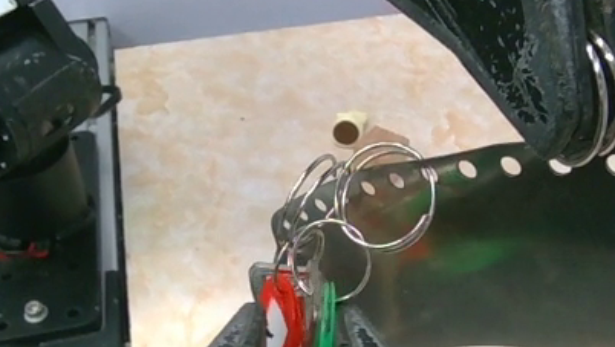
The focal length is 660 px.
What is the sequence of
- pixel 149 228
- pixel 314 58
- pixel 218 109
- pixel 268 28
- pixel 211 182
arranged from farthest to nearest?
pixel 268 28 > pixel 314 58 > pixel 218 109 > pixel 211 182 > pixel 149 228

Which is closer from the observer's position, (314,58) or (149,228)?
(149,228)

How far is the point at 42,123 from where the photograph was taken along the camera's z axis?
14.24 inches

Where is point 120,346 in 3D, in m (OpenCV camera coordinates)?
(-0.108, 0.100, 0.378)

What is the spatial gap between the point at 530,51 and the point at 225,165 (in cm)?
41.9

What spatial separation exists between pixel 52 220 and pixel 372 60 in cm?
33.1

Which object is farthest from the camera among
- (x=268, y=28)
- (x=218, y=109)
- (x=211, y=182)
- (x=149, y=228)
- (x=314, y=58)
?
(x=268, y=28)

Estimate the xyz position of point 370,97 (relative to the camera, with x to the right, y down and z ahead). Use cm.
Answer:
(5.5, -6.5, 57.8)

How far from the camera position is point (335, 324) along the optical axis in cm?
13.6

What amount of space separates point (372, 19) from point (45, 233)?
40.6 cm

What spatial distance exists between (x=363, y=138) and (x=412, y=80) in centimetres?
13.6

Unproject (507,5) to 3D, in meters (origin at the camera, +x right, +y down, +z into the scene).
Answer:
(0.030, -0.025, 0.101)

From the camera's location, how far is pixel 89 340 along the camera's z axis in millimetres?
378

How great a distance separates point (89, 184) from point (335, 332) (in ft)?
1.247

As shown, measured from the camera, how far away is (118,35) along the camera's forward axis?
2.321 feet

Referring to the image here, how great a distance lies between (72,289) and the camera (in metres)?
0.399

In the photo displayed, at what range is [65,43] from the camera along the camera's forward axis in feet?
1.231

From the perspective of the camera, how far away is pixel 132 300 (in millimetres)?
404

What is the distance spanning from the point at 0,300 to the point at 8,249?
0.039 metres

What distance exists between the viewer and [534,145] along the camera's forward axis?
0.105 m

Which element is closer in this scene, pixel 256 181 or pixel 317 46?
pixel 256 181

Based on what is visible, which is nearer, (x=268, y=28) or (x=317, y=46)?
(x=317, y=46)

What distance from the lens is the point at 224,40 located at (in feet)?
2.169
